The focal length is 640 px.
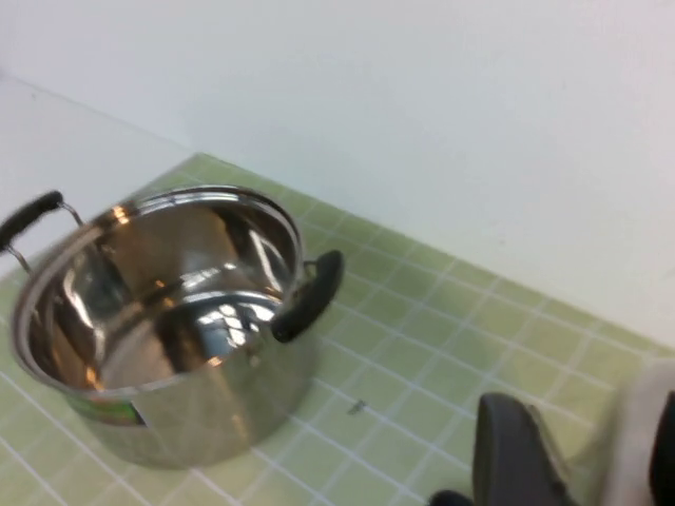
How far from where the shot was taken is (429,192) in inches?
25.00

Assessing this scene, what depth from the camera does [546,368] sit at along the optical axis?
557 mm

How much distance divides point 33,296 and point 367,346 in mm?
288

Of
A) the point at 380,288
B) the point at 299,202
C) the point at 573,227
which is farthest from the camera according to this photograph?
the point at 299,202

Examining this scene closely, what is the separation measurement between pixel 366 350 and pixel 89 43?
61.8 centimetres

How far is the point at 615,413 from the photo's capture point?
0.518 meters

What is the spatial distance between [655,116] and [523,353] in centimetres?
23.0

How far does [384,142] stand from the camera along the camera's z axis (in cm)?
63.6

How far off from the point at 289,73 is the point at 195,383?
0.365 metres

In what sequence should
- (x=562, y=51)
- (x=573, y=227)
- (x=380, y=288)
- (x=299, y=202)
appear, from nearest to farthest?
1. (x=562, y=51)
2. (x=573, y=227)
3. (x=380, y=288)
4. (x=299, y=202)

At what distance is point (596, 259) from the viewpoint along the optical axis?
55.3 centimetres

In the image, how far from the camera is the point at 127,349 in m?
0.585

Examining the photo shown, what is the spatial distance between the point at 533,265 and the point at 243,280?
10.86 inches

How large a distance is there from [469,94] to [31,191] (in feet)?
2.018

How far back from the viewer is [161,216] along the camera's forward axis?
1.911 feet

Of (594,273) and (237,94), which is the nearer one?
(594,273)

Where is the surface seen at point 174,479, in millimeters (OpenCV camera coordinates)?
(-130, 171, 518)

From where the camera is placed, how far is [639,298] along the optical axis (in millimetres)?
548

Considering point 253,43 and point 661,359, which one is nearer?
point 661,359

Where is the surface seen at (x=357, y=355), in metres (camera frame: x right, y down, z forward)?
(0.020, 0.083, 0.592)

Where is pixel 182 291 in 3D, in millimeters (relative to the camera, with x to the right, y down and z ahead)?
(-147, 24, 618)

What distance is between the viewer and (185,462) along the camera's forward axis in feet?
1.669

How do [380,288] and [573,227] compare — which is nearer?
[573,227]
